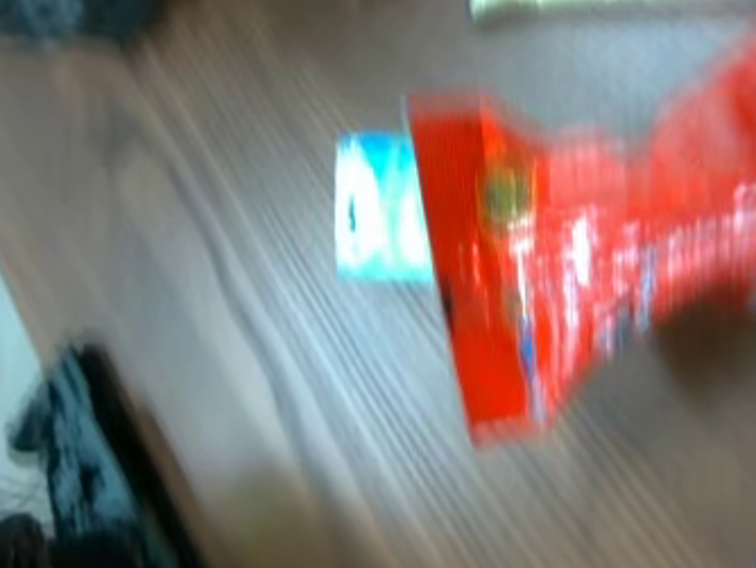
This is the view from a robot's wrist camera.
Question: Sideways, where's the packet at pixel (594,236) compared to the fingertips?
[1] right by 5.8 cm
[2] left by 5.8 cm
Answer: 1

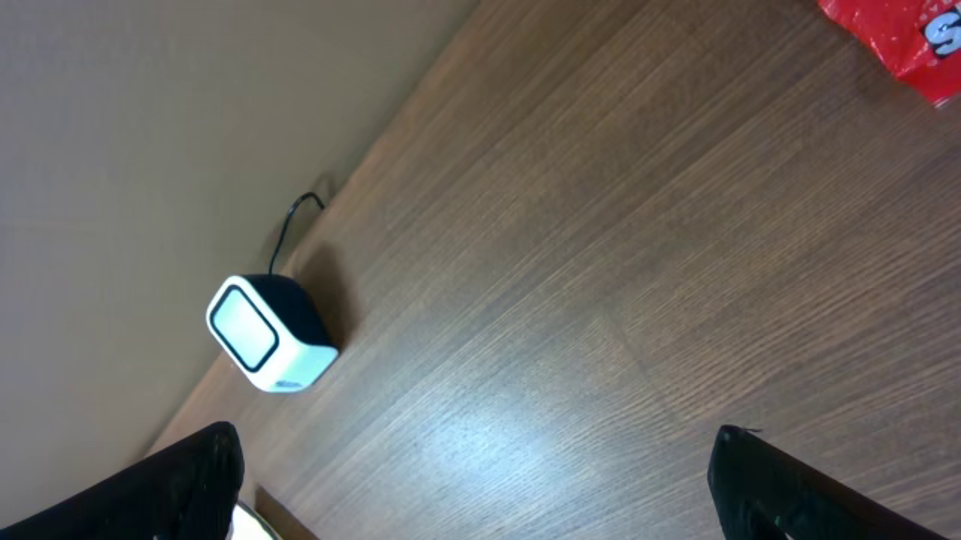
Question: Sideways, where's the red pouch compared to the fingertips?
[1] left by 22.9 cm
[2] right by 22.9 cm
Answer: 2

